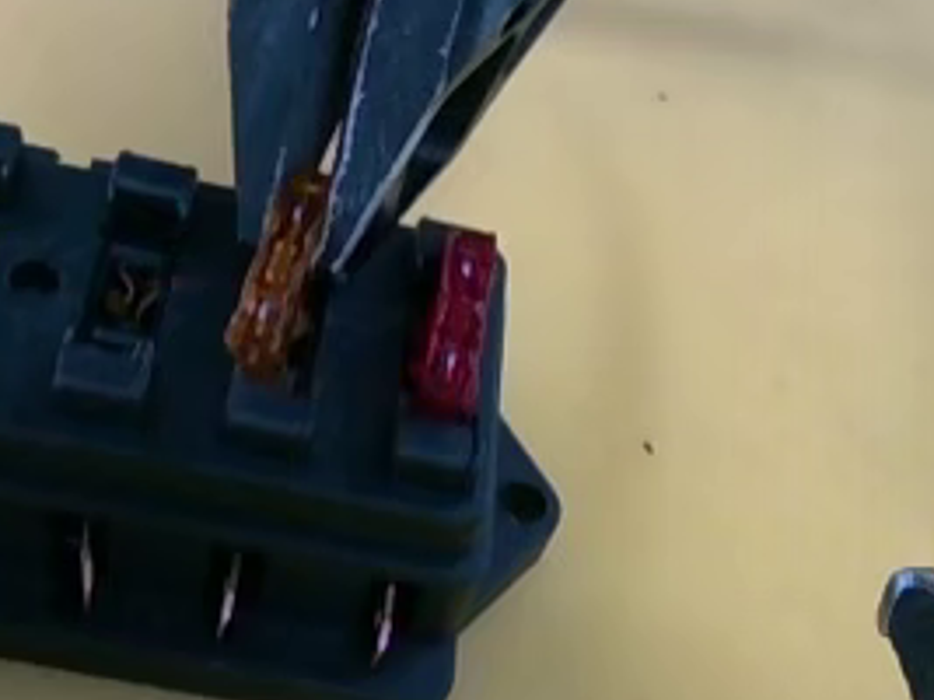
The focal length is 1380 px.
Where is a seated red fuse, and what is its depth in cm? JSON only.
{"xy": [456, 320], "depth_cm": 13.1}
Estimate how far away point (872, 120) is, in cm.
21.9
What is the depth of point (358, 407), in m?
0.130
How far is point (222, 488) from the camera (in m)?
0.127
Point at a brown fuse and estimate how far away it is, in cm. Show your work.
Pixel: (281, 285)
Opposite edges: (251, 373), (324, 169)
Apparent size = √((324 − 251)² + (373 − 169)²) = 217 px
Physical size ≈ 1.9 cm
Depth = focal length × physical size / apparent size = 1380 × 1.9 / 217 = 12.1 cm
